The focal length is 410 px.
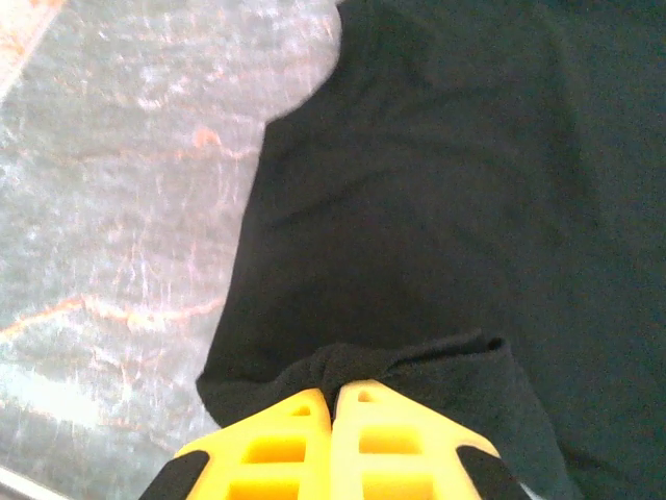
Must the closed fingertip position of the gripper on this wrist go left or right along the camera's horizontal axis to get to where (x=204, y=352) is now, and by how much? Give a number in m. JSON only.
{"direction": "left", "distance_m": 0.089}

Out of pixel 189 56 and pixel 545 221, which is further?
pixel 189 56

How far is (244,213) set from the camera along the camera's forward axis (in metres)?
0.311

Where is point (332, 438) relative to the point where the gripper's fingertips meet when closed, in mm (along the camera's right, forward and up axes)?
(0, -26, 4)

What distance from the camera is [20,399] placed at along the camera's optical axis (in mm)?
283

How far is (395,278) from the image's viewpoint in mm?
297

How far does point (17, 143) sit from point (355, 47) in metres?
0.285

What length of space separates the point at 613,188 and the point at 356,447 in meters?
0.338

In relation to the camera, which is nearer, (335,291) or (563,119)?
(335,291)

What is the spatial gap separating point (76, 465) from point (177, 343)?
0.102 meters

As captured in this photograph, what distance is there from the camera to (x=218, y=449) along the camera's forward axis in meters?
0.065

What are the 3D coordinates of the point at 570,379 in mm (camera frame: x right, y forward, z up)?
(169, 282, -89)

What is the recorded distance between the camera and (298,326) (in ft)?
0.954

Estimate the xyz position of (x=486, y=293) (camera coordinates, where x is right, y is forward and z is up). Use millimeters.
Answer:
(115, 296, -31)

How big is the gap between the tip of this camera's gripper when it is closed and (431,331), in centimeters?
21.0

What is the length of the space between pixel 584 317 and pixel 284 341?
21.6 centimetres

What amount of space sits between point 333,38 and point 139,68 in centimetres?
16.4

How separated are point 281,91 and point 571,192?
242 millimetres

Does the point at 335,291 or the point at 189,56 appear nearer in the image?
the point at 335,291

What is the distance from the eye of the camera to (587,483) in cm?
26.7

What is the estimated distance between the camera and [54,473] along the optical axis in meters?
0.273

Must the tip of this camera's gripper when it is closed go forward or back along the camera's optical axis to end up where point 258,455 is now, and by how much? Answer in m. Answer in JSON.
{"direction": "back", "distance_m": 0.021}

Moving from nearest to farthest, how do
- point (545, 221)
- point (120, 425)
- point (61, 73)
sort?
1. point (120, 425)
2. point (545, 221)
3. point (61, 73)

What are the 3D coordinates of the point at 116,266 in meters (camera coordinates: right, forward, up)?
(-0.158, 0.303, -0.011)

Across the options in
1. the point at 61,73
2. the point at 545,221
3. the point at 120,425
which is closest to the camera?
the point at 120,425

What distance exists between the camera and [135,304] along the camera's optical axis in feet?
0.974

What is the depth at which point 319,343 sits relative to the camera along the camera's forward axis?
0.943 ft
